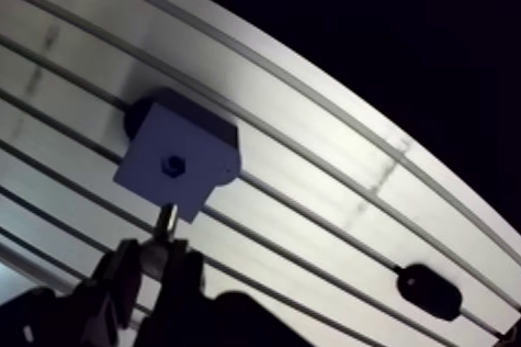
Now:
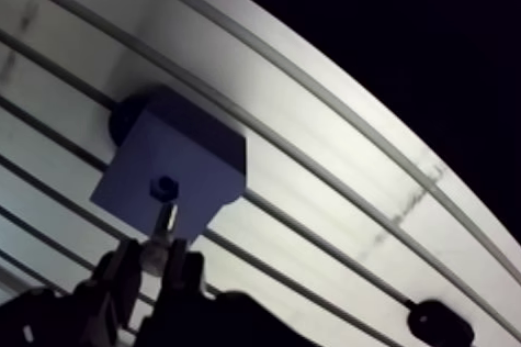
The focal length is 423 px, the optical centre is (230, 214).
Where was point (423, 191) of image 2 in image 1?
[394, 162]
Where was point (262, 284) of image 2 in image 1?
[260, 256]
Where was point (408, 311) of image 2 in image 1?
[396, 276]
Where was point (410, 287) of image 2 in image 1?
[395, 252]
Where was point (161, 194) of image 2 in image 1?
[171, 172]
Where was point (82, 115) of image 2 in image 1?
[100, 117]
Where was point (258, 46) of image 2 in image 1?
[243, 51]
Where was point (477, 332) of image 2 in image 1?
[465, 294]
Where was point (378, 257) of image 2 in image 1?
[362, 225]
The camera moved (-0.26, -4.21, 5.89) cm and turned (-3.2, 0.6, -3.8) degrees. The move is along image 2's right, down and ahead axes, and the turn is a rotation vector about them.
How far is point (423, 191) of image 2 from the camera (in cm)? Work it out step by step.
Match in image 1: (394, 162)
Lens distortion: too large to triangulate
Depth by eye ≈ 33.2 cm
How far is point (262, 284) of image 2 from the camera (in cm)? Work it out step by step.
Match in image 1: (260, 256)
Lens distortion: small
Corrected for the turn = (260, 256) rotated by (3.2, -0.6, 3.8) degrees = (253, 234)
Parallax in y = 234 - 284 = -50 px
Pixels from centre = 234 - 214 = 20 px
Depth = (focal length * move down - pixels from centre * move ahead) / parallax = (423 * (-4.21) - 20 * 5.89) / (-50) = (-1780.83 - 117.8) / (-50) = -1898.63 / (-50) = 38.0 cm
